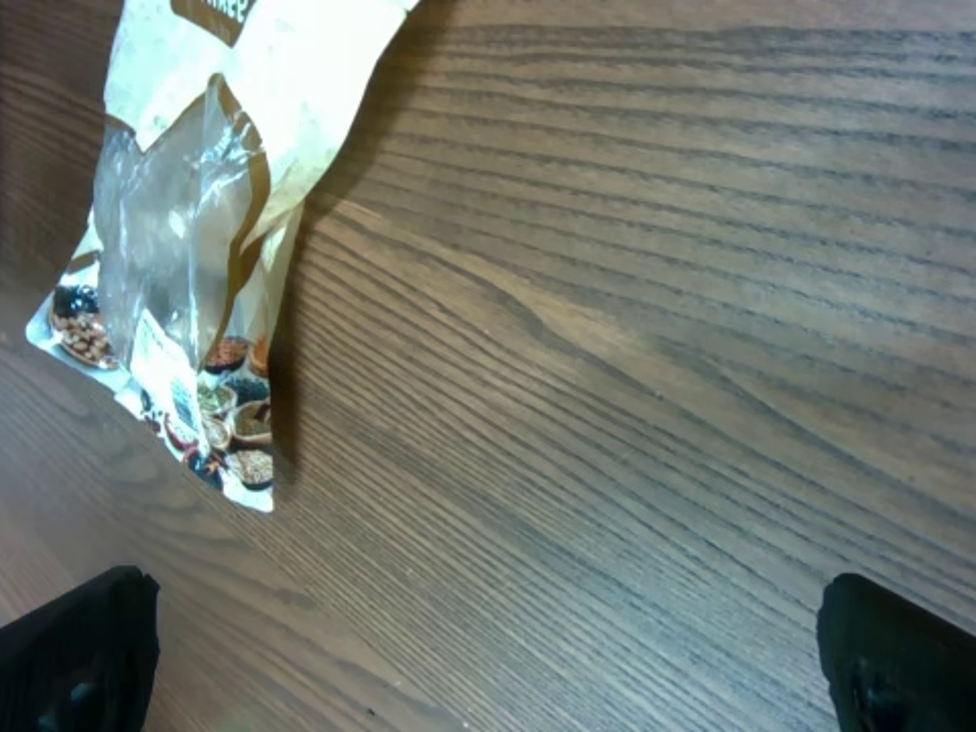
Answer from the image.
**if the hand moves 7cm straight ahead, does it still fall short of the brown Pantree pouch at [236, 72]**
Yes

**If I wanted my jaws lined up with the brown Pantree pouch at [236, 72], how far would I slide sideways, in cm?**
Left by 8.1cm

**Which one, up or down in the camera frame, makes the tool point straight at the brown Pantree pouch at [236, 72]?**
Up

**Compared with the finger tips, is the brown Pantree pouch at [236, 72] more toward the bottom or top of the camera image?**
Top

